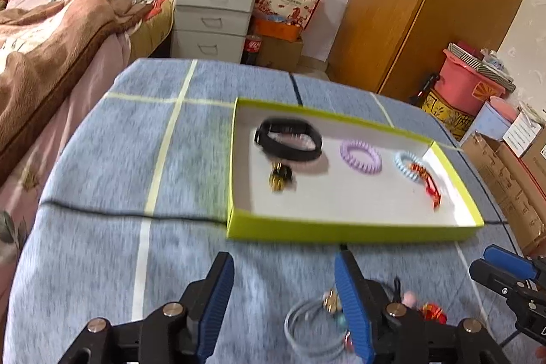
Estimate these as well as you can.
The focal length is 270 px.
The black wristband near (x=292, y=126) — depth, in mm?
roughly 267 millimetres
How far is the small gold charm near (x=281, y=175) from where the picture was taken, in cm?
roughly 23.0 centimetres
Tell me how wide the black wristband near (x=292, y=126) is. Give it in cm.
roughly 6.7 centimetres
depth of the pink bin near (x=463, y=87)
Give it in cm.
roughly 86.1 centimetres
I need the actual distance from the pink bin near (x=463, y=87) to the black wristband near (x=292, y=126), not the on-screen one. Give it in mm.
roughly 1015 millimetres
